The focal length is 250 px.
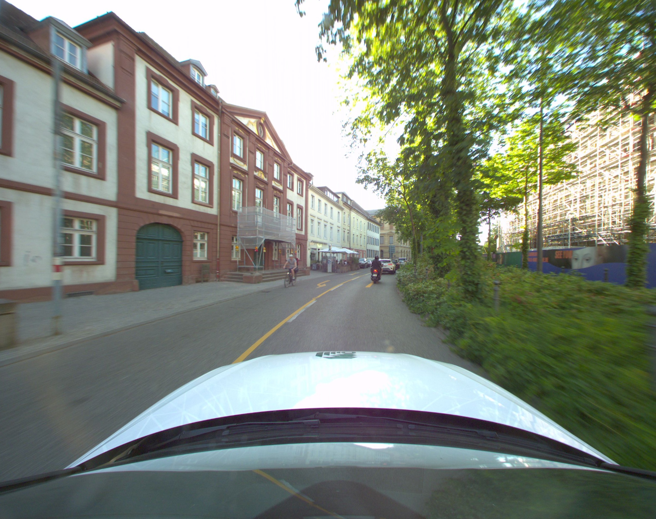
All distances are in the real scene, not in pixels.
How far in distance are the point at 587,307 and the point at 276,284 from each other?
13.2 meters

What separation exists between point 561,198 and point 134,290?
1657 inches

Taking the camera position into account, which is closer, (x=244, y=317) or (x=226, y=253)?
(x=244, y=317)

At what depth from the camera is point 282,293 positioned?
11.3 meters

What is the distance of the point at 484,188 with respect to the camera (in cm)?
479

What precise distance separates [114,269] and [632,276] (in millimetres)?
17621

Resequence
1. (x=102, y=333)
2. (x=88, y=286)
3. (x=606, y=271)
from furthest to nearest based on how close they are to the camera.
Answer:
(x=88, y=286) → (x=606, y=271) → (x=102, y=333)

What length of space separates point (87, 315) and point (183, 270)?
7116 mm

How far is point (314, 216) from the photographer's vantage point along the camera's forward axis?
31.4m

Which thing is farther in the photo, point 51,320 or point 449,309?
point 51,320

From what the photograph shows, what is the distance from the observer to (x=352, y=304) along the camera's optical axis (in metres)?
8.19

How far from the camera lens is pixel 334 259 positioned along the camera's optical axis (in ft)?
110

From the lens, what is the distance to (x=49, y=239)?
27.6ft

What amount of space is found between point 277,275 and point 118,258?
9.21 meters

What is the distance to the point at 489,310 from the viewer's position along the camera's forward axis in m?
4.41

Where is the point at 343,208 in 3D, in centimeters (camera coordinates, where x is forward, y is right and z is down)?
(4327, 187, -853)

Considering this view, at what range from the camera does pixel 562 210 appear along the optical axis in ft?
91.7

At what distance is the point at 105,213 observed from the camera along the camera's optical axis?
9.92 meters

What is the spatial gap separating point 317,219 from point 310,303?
81.6ft

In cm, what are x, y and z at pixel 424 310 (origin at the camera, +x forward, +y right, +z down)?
(660, 247, 138)

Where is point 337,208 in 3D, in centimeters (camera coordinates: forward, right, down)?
(4090, 75, -806)

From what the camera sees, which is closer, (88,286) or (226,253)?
(88,286)

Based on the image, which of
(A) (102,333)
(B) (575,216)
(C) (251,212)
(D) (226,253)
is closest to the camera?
(A) (102,333)
